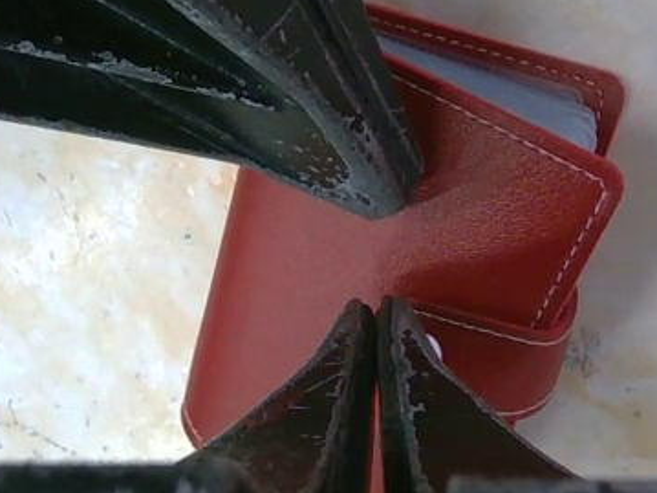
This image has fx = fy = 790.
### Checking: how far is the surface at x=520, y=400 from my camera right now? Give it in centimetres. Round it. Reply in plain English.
Depth: 15 cm.

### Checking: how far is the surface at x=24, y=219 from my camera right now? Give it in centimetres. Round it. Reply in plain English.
Depth: 23 cm.

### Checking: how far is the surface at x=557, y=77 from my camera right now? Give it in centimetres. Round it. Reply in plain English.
Depth: 15 cm.

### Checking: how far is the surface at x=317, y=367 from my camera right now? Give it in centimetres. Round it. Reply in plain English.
Depth: 11 cm.

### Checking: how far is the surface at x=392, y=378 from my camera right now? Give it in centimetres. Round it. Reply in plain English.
Depth: 10 cm.

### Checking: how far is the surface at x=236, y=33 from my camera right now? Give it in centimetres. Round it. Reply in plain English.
Depth: 9 cm.

